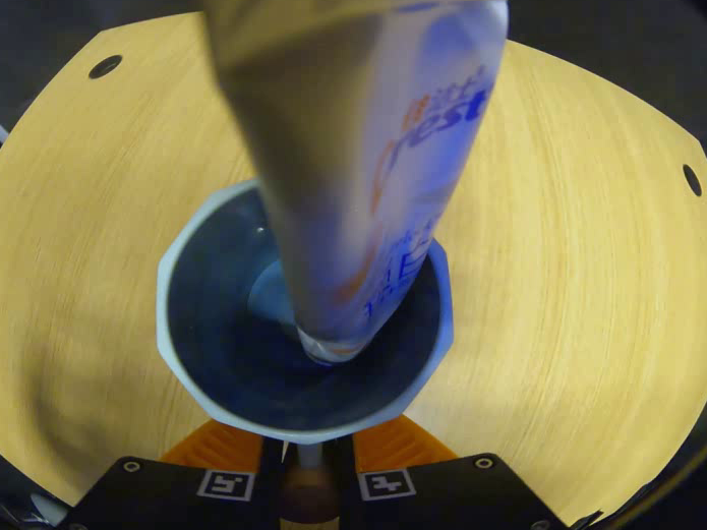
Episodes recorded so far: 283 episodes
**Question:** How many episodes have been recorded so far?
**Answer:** 283 episodes

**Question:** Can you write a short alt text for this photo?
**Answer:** A gripper holds a cup with a printed tube in it over a wood-grain tabletop.

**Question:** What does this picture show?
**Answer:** A close view from a gripper of a white tube with blue and orange lettering in a blue faceted cup, above a light wooden table.

**Question:** Any idea how far the desktop at (57,278) is from point (508,311)?
**Answer:** Roughly 38 centimeters.

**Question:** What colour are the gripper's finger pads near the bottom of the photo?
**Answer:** Orange

